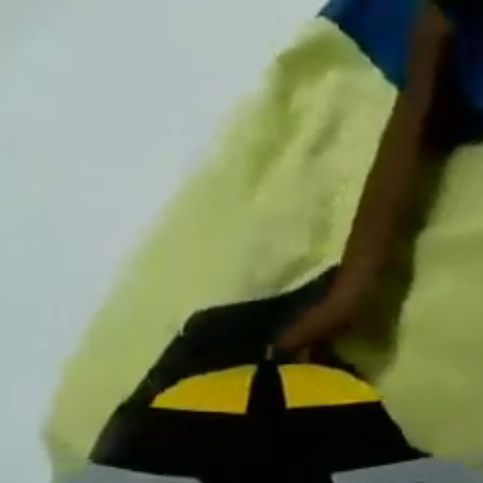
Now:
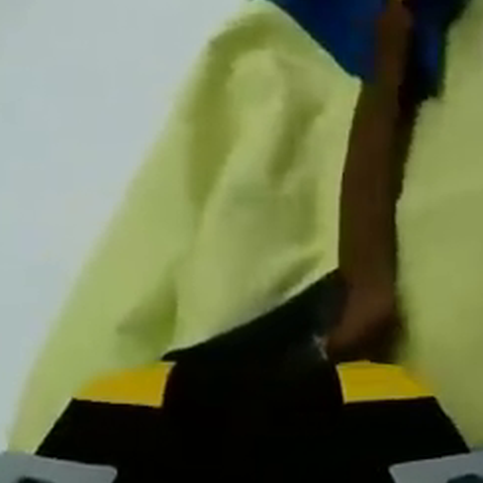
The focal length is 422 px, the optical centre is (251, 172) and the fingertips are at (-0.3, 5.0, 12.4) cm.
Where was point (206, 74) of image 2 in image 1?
[273, 89]
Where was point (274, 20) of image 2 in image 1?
[341, 45]
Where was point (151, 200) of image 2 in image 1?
[209, 207]
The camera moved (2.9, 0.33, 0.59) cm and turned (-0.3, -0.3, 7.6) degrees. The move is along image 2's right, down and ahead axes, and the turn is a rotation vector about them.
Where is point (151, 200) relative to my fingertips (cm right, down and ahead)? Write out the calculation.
Match in image 1: (209, 207)
Lens distortion: small
Corrected for the turn = (209, 207) rotated by (0.3, 0.3, -7.6) degrees = (216, 210)
Parallax in x = 216 - 151 = 65 px
Pixels from centre = 216 - 251 = -35 px
Depth = (focal length * move right - pixels from centre * move ahead) / parallax = (422 * 2.9 - (-35) * 0.59) / 65 = (1223.8 - (-20.65)) / 65 = 1244.45 / 65 = 19.1 cm
Right of the camera = (x - centre x) * depth / focal length = (151 - 251) * 19.1 / 422 = -4.5 cm
Down from the camera = (y - centre y) * depth / focal length = (200 - 172) * 19.1 / 422 = 1.3 cm
Offset = (right, down, depth) - fingertips = (-4.5, 1.3, 19.1) - (-0.3, 5.0, 12.4) = (-4.2, -3.7, 6.7) cm
Would closing now pinch that exact spot? no
